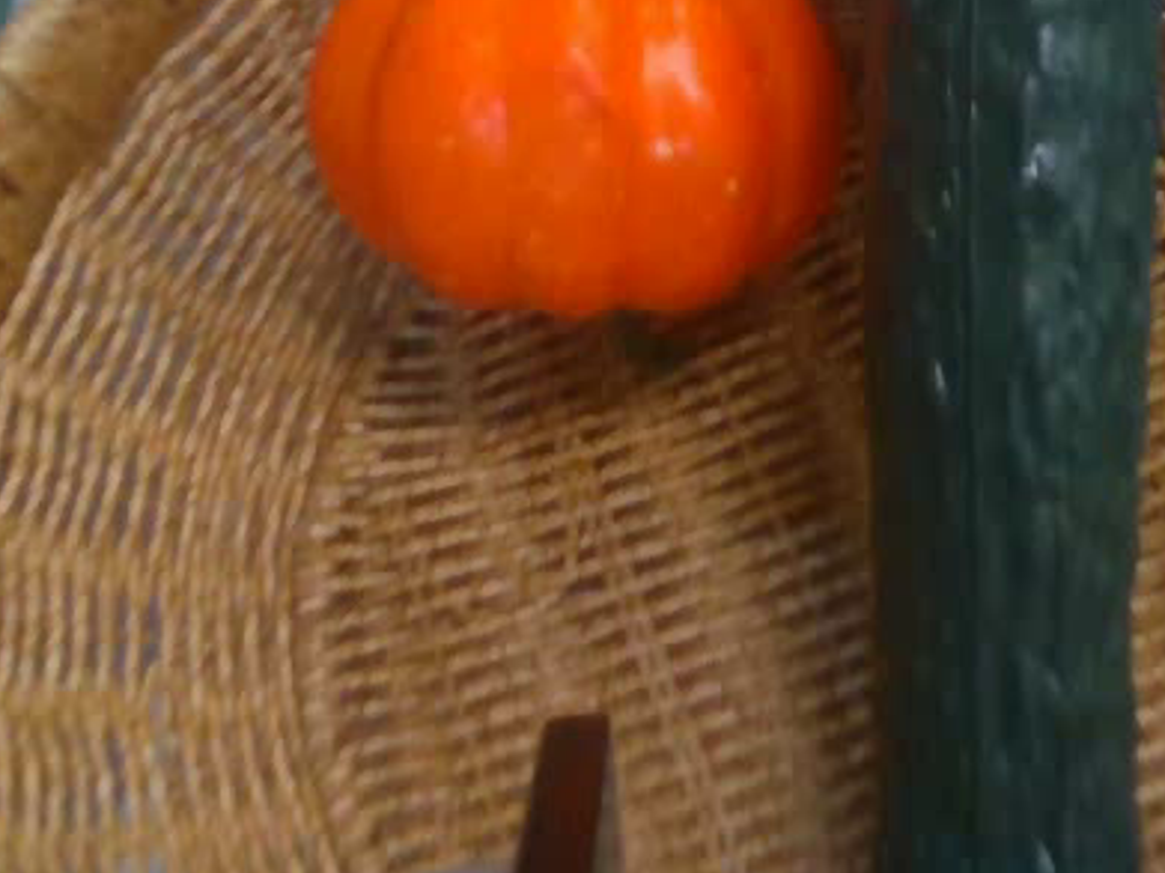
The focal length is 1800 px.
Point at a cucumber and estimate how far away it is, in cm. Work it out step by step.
Position in the image: (1017, 335)
Endpoints: (868, 386), (1145, 394)
Size in the image = √((1145 − 868)² + (394 − 386)²) = 277 px
Real size ≈ 3.5 cm
Distance from the camera = focal length × real size / size in the image = 1800 × 3.5 / 277 = 22.7 cm
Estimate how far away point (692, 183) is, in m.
0.255
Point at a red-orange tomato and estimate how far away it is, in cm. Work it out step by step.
Position in the image: (576, 108)
Endpoints: (309, 97), (836, 128)
Size in the image = √((836 − 309)² + (128 − 97)²) = 528 px
Real size ≈ 7.8 cm
Distance from the camera = focal length × real size / size in the image = 1800 × 7.8 / 528 = 26.6 cm
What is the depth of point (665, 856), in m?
0.283
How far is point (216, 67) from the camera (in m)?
0.302
